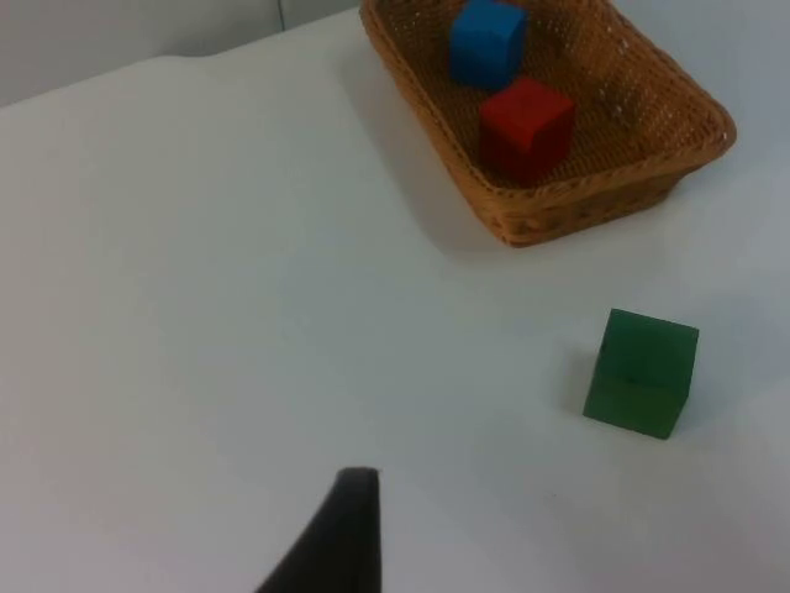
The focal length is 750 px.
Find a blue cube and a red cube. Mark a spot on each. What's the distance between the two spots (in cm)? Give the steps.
Blue cube: pixel (489, 30), depth: about 61.1 cm
Red cube: pixel (527, 120), depth: about 53.8 cm
Offset in the image plane: about 9.2 cm
Depth offset = 61.1 - 53.8 = 7.3 cm
Distance = sqrt(offset in the image plane^2 + depth offset^2) = sqrt(9.2^2 + 7.3^2) = 11.7 cm
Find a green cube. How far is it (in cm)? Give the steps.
Location: (640, 386)
Opposite edges: (629, 429), (657, 320)
Apparent span = sqrt((657 - 629)^2 + (429 - 320)^2) = 113 px
Physical span: about 6.5 cm
Depth = focal length * physical span / apparent span = 750 * 6.5 / 113 = 43.1 cm
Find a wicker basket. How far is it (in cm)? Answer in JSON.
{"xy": [648, 126], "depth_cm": 58.5}
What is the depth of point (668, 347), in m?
0.426
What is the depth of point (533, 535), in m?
0.410
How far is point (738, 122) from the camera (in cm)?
62.6
